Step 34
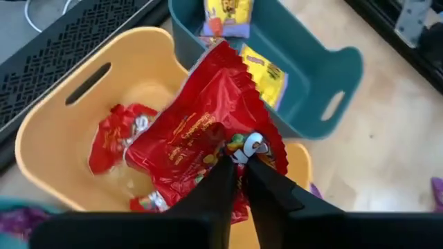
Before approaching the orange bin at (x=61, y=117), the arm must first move 5.2 inches to the left and 0.2 inches up.
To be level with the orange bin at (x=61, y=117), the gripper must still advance 2.4 inches.
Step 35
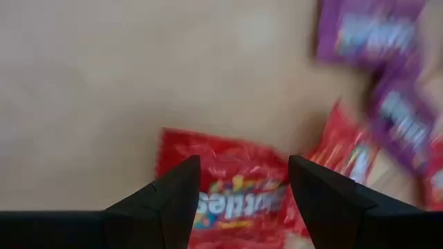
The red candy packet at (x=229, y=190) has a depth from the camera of 4.8 inches.
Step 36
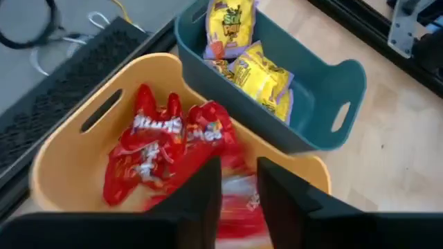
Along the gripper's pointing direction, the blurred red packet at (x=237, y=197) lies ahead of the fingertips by 3.2 inches.
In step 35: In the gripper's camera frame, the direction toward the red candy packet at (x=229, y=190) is down.
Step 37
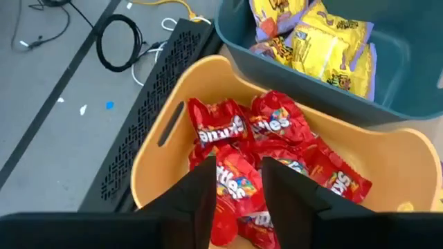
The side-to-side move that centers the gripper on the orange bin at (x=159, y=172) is 2.7 inches to the left.
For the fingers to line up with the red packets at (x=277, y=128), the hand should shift 1.6 inches to the right.
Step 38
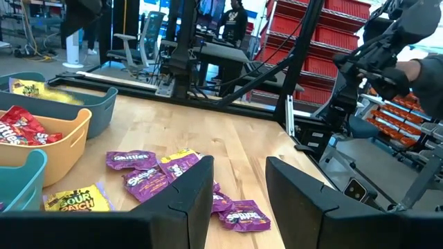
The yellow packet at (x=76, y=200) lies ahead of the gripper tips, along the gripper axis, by 5.7 inches.
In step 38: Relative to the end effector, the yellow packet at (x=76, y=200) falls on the left.
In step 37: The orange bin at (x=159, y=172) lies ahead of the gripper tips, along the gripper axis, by 3.2 inches.
